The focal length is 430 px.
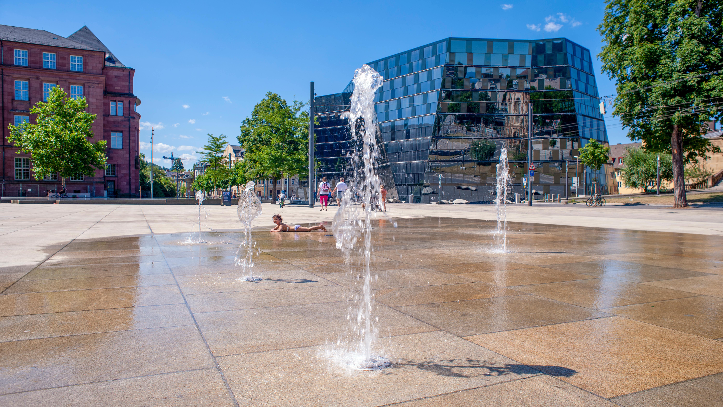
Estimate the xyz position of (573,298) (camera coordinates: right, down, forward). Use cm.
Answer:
(199, 89, 407)

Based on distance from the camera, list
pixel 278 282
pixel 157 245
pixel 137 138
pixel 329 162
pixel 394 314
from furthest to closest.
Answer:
pixel 329 162, pixel 137 138, pixel 157 245, pixel 278 282, pixel 394 314

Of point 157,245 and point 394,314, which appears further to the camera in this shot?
point 157,245

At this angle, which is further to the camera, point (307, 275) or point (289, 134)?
point (289, 134)

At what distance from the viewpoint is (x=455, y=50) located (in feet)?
164

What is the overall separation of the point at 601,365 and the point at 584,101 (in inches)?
2251

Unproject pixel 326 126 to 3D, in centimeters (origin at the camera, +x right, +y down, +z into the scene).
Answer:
(-527, -1150, 6469)

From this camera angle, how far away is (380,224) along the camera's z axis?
13875 millimetres

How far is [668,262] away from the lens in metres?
6.14

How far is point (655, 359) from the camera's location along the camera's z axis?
101 inches

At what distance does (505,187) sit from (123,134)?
4367 cm

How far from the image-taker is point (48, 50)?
4594cm

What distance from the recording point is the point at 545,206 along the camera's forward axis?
30766mm

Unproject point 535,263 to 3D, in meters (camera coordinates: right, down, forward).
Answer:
(2.47, 0.84, 6.14)

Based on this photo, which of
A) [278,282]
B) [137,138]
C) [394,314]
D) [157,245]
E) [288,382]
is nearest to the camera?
[288,382]

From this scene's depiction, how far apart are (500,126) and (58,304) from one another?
5113cm

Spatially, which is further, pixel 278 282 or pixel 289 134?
pixel 289 134

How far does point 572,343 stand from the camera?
283 cm

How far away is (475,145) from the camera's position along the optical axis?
50.4 m

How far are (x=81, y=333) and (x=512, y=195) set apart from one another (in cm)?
5176

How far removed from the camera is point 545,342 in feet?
9.36

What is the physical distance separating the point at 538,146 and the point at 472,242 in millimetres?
46503

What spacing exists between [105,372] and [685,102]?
3093 centimetres
